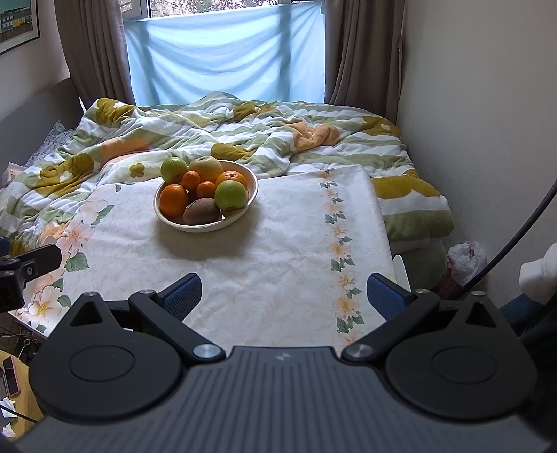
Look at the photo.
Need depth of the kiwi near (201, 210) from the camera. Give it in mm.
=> About 401 mm.
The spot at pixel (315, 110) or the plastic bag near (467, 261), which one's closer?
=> The plastic bag near (467, 261).
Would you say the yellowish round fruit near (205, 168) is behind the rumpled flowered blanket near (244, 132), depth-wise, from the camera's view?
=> No.
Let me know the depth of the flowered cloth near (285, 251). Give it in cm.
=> About 39.4 cm.
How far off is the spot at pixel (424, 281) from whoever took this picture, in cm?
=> About 66.7 cm.
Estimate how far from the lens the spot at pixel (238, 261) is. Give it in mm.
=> About 379 mm.
